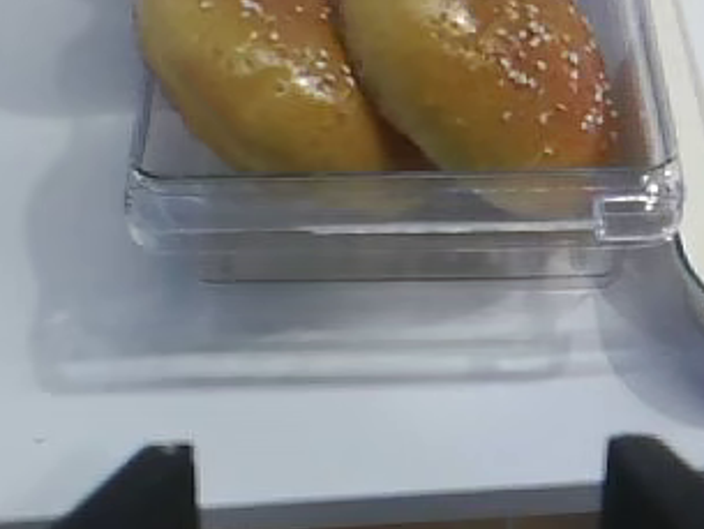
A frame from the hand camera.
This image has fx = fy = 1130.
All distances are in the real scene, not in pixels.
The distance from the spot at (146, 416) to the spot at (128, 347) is 2 centimeters.
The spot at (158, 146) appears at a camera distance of 28 centimeters.
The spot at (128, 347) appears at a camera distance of 31 centimeters.
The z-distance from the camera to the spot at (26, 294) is 32 centimeters.
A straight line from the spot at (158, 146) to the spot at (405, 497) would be 11 centimeters long.
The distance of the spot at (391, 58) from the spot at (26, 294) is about 12 centimeters.
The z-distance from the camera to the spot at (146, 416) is 29 centimeters.
